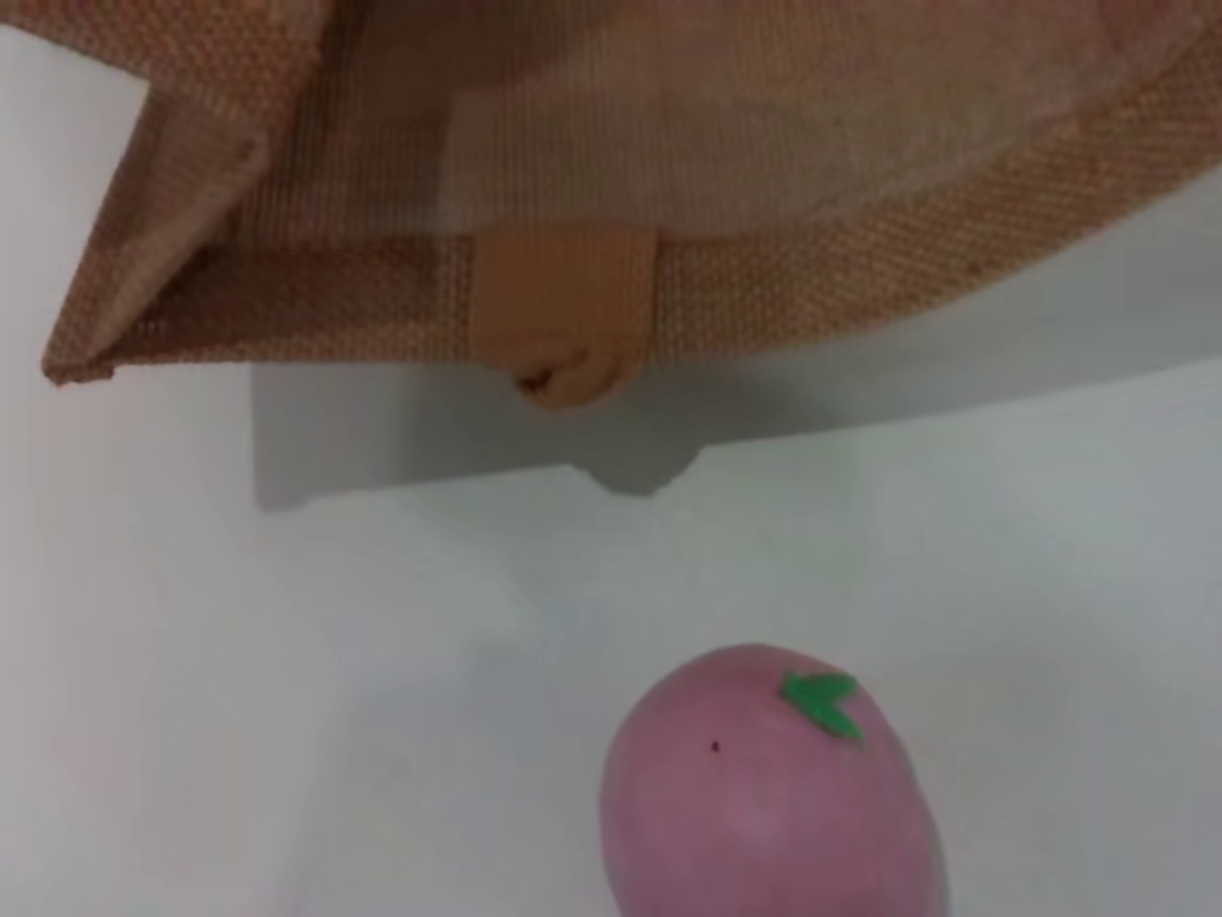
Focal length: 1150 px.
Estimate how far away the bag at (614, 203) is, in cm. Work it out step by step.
Actual size ≈ 21.8 cm
Endpoints: (105, 203), (1142, 203)
Size in pixels = 1142 − 105 = 1037 px
Depth = focal length × actual size / size in pixels = 1150 × 21.8 / 1037 = 24.2 cm
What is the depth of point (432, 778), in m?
0.267
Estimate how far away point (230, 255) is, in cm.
25.7
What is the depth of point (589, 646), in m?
0.271
